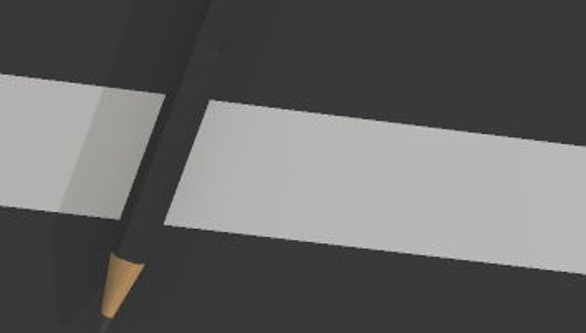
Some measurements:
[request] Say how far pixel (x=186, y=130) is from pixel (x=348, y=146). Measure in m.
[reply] 0.034 m
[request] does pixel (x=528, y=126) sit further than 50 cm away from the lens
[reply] No
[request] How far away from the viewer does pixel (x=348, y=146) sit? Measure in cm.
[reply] 20.3 cm
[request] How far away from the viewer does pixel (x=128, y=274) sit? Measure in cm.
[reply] 19.7 cm
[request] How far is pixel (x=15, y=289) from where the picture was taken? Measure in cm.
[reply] 20.3 cm
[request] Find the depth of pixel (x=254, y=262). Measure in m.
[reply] 0.206 m
